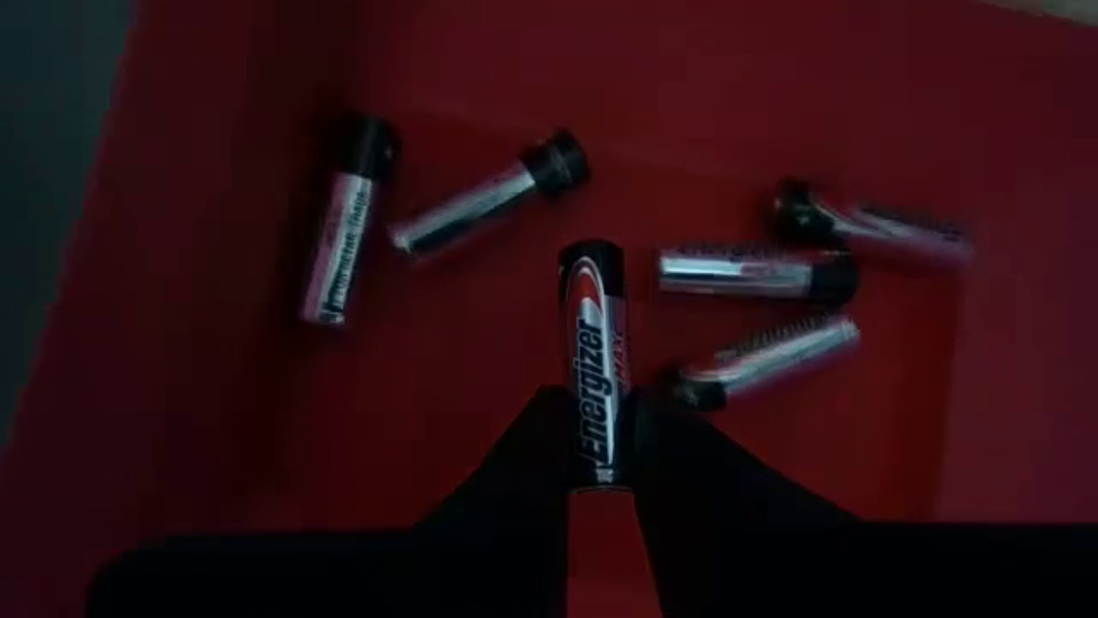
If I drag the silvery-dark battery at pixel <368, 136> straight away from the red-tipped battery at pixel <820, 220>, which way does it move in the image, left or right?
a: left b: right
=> a
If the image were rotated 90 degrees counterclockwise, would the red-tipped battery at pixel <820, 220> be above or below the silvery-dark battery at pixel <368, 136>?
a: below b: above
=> b
